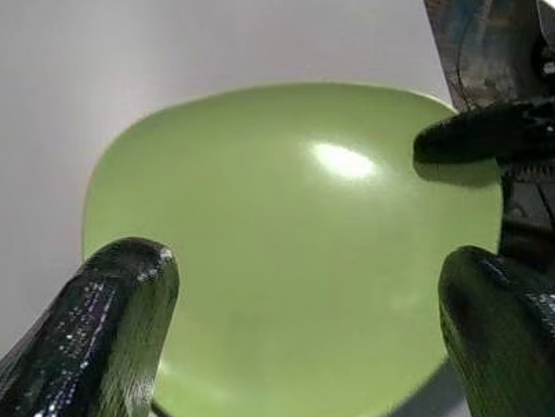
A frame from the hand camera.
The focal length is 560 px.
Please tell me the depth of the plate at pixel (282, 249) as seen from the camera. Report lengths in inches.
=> 11.6 inches from the camera.
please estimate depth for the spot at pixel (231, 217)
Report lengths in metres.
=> It's about 0.305 metres away.
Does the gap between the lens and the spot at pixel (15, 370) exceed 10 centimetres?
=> Nope.
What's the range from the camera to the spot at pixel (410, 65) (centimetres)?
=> Approximately 56.0 centimetres.
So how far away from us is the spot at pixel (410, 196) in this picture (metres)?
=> It's roughly 0.303 metres from the lens.
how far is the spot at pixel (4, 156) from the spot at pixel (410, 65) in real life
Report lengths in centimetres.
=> I get 37.8 centimetres.
